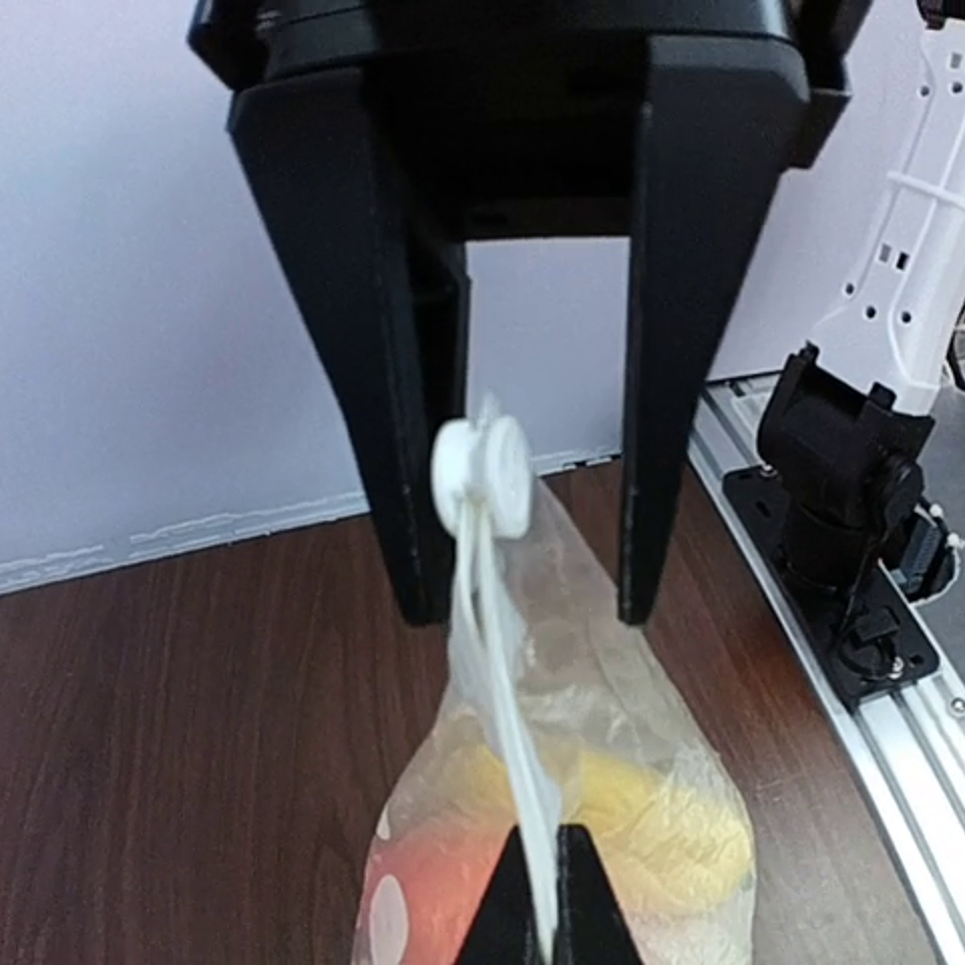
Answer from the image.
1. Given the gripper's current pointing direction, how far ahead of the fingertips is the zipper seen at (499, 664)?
0.4 inches
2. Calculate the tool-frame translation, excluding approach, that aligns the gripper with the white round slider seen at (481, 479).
0.3 inches left and 2.2 inches up
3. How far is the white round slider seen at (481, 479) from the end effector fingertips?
2.3 inches
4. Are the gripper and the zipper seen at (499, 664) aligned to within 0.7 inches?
No
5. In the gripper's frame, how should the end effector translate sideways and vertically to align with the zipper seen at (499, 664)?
0.3 inches left and 1.1 inches up
